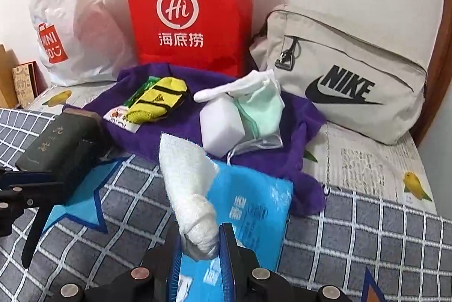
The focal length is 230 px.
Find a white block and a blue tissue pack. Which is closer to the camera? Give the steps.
White block: at (221, 125), depth ≈ 27.7 cm
Blue tissue pack: at (246, 198), depth ≈ 19.6 cm
Comparison: 19.6 < 27.7
Closer to the camera: blue tissue pack
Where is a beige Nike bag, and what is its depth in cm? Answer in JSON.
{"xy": [363, 84], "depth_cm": 29.2}
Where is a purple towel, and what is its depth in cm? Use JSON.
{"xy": [303, 120], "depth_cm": 30.7}
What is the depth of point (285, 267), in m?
0.207
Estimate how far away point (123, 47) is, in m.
0.445
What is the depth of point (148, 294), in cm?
7.2
